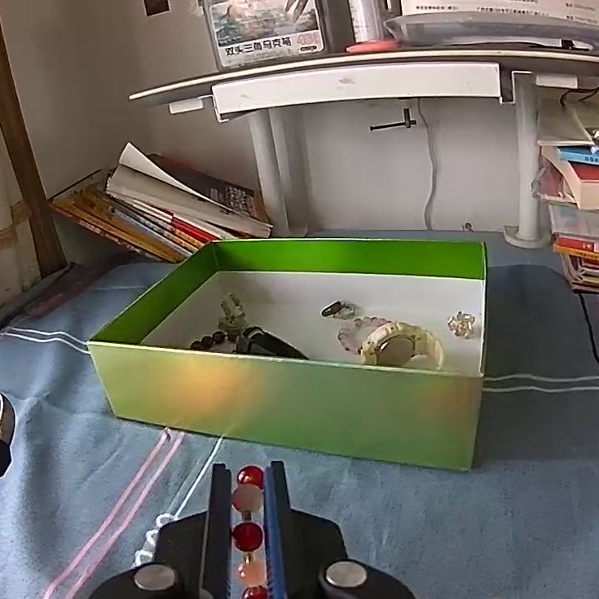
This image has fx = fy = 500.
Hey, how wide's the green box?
approximately 0.304 m
